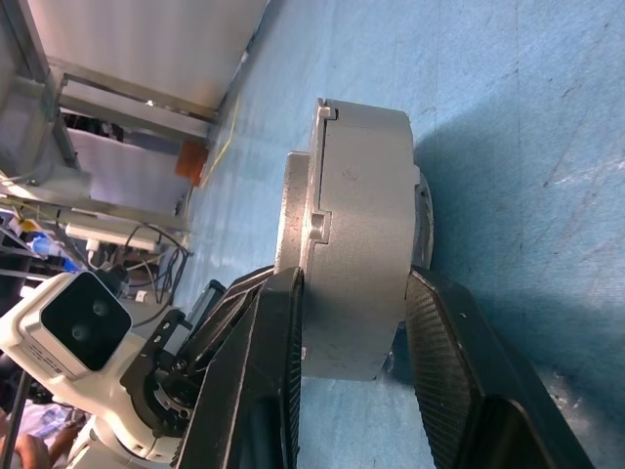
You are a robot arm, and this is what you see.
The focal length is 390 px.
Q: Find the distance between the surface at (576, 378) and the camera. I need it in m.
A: 0.086 meters.
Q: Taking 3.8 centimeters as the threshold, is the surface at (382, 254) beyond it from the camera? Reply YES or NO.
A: YES.
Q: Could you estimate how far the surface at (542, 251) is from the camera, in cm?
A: 10.1 centimeters.
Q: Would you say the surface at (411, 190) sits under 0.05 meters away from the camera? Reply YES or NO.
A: NO.
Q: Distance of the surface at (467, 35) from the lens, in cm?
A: 15.2 centimeters.
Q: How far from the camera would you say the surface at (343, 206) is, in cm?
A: 9.4 centimeters.
